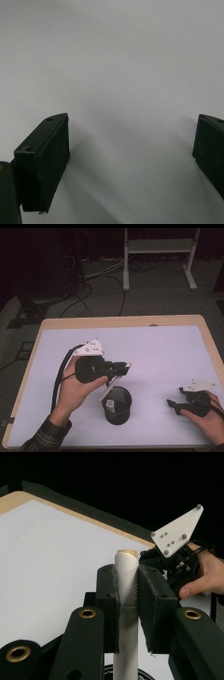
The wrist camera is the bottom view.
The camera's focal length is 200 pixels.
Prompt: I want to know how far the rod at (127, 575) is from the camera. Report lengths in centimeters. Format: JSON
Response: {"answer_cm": 11.0}

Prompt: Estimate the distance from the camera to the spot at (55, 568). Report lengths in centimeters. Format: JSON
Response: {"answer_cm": 38.8}

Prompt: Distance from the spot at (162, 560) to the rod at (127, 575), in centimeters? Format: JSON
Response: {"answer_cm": 22.9}

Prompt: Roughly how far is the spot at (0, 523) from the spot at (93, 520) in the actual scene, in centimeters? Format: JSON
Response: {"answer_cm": 22.5}

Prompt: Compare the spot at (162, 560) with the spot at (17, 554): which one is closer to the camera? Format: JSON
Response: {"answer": "spot at (162, 560)"}

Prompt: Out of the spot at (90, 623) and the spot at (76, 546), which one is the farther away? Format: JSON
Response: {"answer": "spot at (76, 546)"}

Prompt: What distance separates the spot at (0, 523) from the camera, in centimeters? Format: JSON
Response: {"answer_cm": 45.4}

